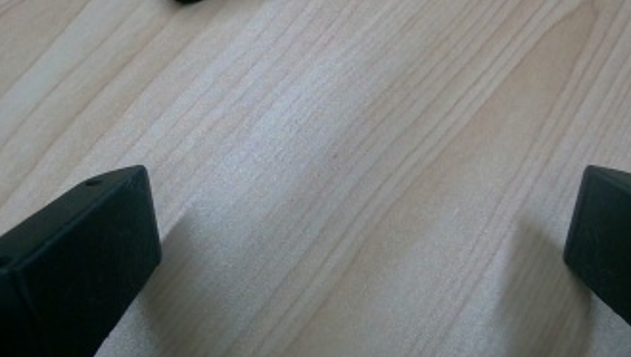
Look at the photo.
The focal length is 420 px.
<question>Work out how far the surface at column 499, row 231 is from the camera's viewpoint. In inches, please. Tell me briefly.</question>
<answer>The distance from the camera to the surface at column 499, row 231 is 3.8 inches.</answer>
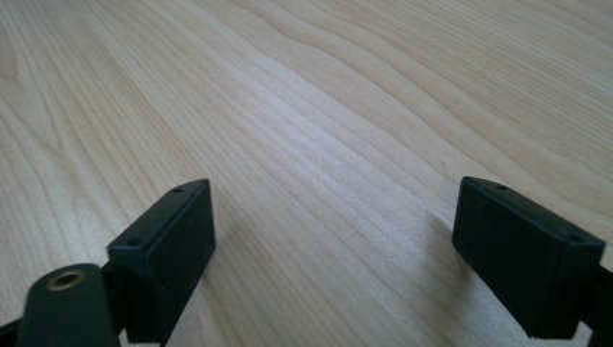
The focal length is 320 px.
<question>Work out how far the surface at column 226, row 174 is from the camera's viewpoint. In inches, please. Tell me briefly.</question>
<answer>The distance from the camera to the surface at column 226, row 174 is 4.5 inches.</answer>
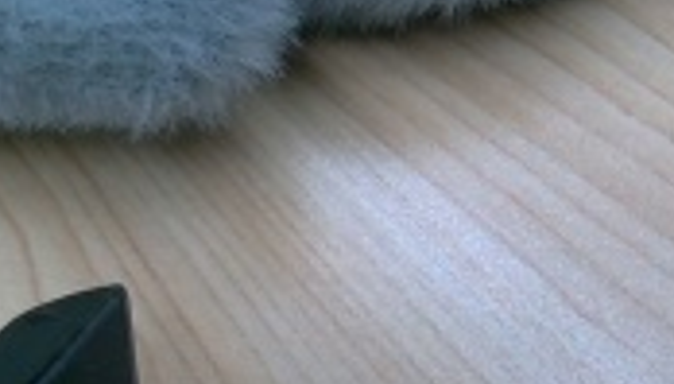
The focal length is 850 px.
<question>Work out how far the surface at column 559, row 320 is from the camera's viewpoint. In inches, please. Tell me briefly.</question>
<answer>The distance from the camera to the surface at column 559, row 320 is 4.2 inches.</answer>
